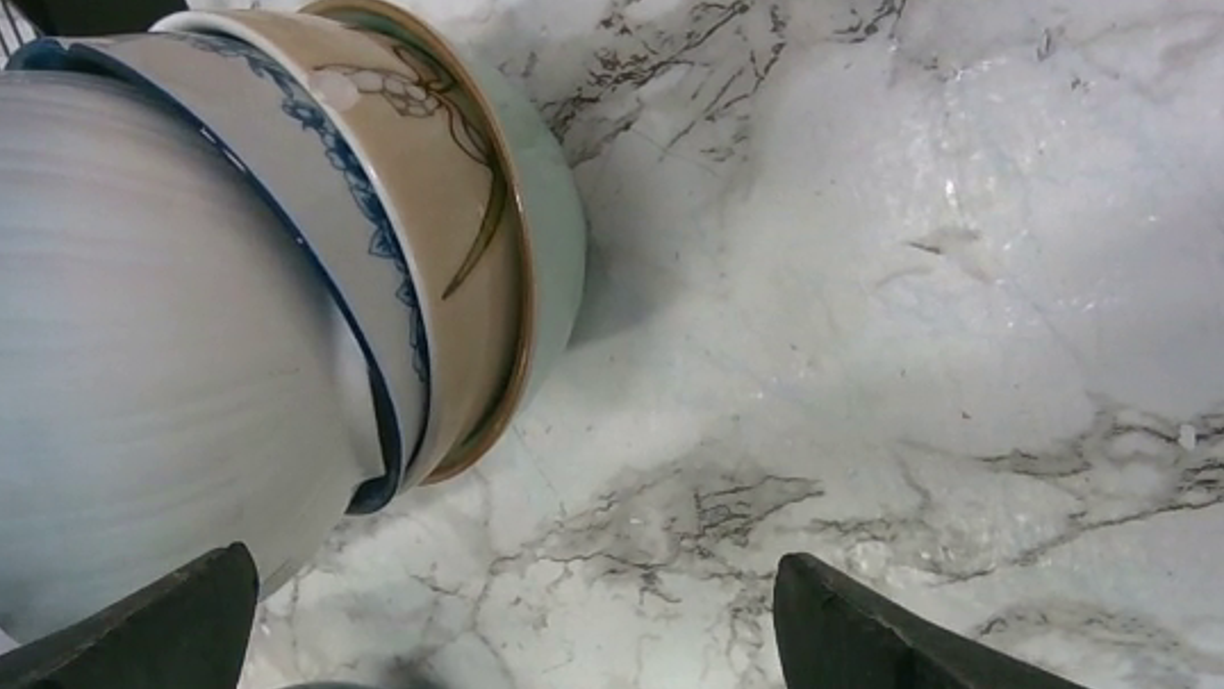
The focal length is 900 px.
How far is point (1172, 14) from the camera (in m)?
0.155
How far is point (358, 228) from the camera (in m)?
0.162
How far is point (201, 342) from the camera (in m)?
0.151
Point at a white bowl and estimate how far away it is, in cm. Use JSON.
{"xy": [135, 380], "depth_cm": 14.6}
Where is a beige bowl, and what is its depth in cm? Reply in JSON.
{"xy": [417, 135], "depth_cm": 17.2}
